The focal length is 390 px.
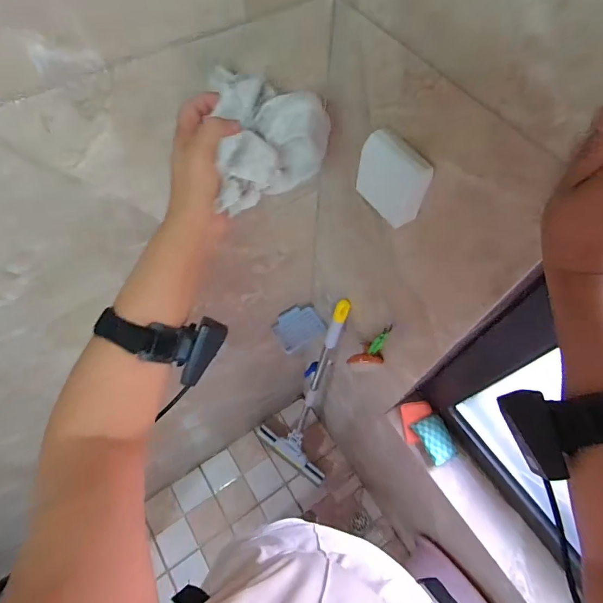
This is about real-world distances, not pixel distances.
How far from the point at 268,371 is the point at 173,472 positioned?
58.5cm

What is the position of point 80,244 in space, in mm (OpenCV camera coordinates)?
(-280, -72, 489)

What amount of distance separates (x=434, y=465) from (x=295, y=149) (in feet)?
2.78

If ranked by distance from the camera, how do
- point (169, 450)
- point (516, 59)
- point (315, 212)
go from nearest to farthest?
point (516, 59) < point (315, 212) < point (169, 450)

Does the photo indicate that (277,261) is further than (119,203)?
Yes

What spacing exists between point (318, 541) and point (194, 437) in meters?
1.31

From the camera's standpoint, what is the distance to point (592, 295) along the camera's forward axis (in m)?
0.31

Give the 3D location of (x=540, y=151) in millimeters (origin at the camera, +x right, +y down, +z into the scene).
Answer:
(197, -124, 319)

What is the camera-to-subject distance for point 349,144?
0.53 metres

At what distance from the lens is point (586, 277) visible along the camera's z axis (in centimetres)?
31.1

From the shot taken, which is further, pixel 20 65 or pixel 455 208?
pixel 455 208

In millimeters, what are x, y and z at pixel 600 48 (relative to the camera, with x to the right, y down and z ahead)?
(197, -166, 254)

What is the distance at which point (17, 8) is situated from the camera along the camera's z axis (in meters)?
0.29

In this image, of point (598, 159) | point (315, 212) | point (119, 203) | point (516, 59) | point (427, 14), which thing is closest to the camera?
point (598, 159)

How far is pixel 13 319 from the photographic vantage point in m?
0.51

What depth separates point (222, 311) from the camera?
809 millimetres

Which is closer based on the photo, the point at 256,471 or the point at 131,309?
the point at 131,309

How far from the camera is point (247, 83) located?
14.04 inches

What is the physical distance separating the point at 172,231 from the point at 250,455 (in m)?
1.58

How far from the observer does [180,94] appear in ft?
1.38

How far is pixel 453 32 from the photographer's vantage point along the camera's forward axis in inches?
13.10

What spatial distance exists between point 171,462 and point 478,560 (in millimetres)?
1203

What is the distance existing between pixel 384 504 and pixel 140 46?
5.592 ft
